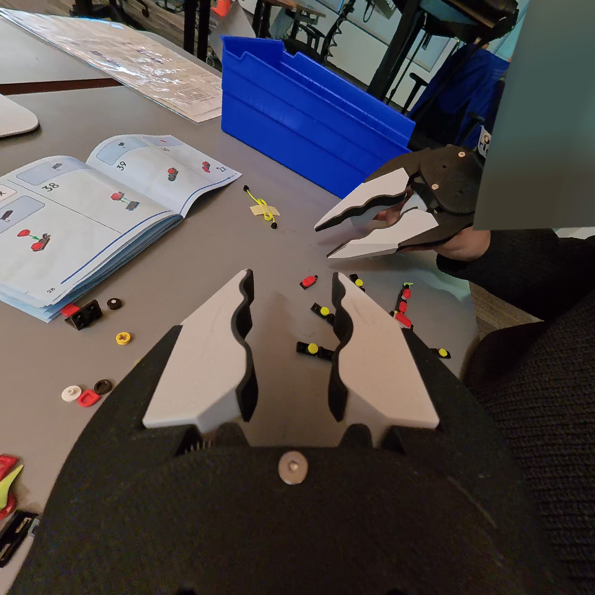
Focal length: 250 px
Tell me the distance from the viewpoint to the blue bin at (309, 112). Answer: 32.1 cm.
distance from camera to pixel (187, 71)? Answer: 46.7 cm.
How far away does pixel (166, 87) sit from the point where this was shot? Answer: 39.4 cm.
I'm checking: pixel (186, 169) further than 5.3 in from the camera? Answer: Yes.
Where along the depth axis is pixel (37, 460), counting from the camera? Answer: 11.7 cm.
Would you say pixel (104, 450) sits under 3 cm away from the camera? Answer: No.
